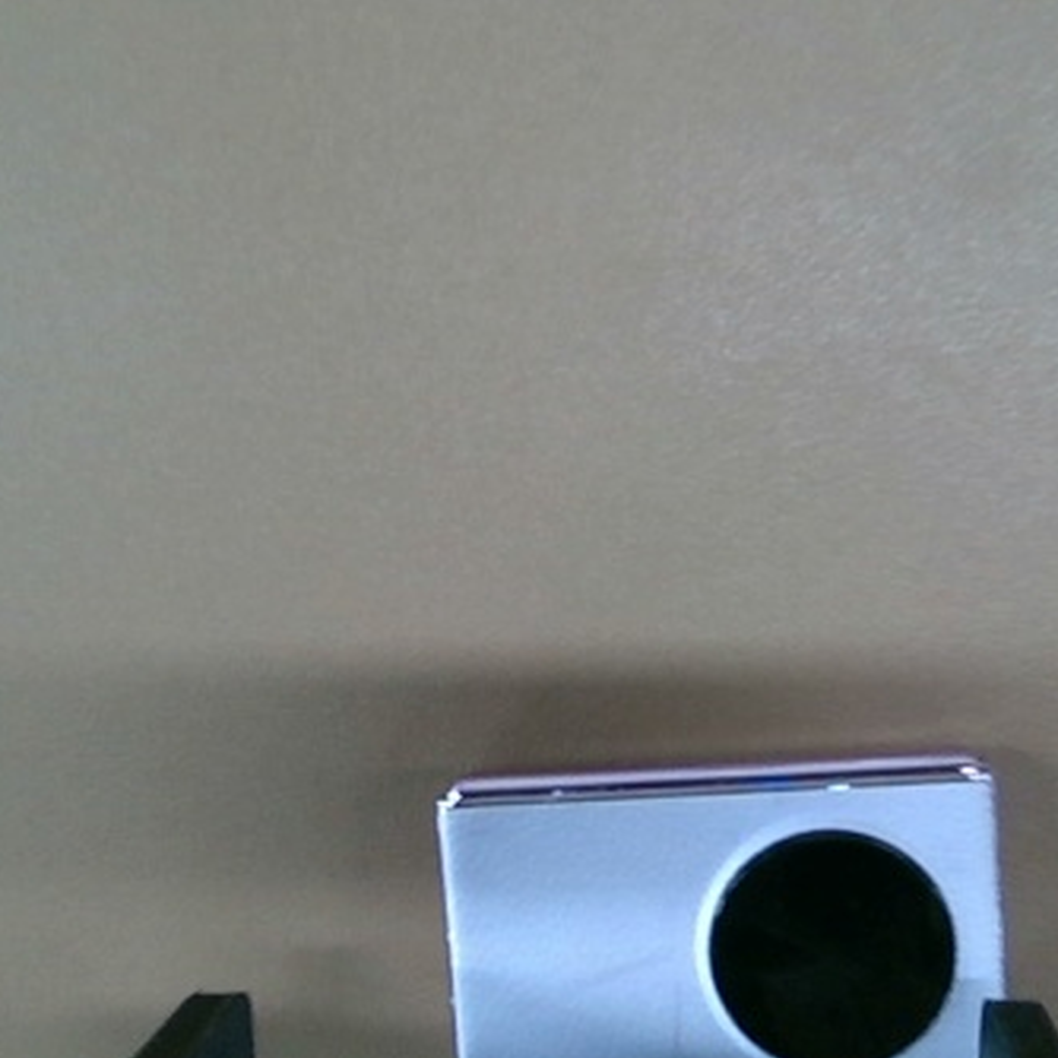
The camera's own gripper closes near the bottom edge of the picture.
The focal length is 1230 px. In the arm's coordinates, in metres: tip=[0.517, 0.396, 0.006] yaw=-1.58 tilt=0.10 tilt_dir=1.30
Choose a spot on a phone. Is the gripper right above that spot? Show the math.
Phone: pixel (590, 1021)
Spot straight below the gripper: (620, 1026)
Gap right in the image ~ -0.004 m
Gap up in the image ~ 0.002 m
Image right, in the arm's axes = (cos(yaw), sin(yaw)) = (cos(-1.58), sin(-1.58)) = (-0.009, -1.000)
Image up, in the arm's axes = (-sin(yaw), cos(yaw)) = (1.000, -0.009)
Move = gap right * image right + gap up * image up = -0.004 * (-0.009, -1.000) + 0.002 * (1.000, -0.009) = (0.002, 0.004) m
New position = tip + move = (0.517, 0.396) + (0.002, 0.004) = (0.519, 0.400) m
Length of the move = sqrt(0.002**2 + 0.004**2) = 0.004 m
Lined up (within 0.02 m)? 0.004 < 0.02, so yes
